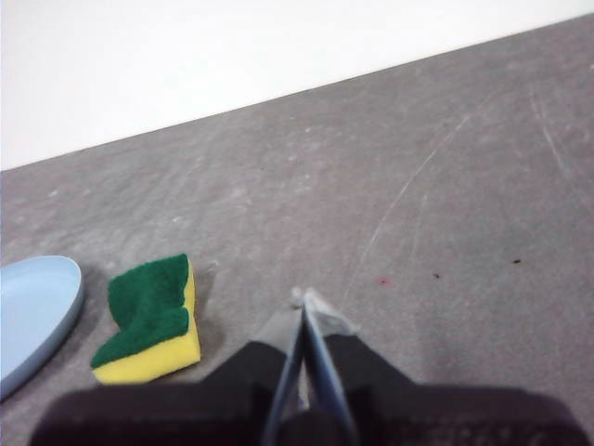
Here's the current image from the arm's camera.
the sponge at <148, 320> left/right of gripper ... Left.
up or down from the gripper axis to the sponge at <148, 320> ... Down.
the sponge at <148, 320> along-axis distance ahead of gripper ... 131 mm.
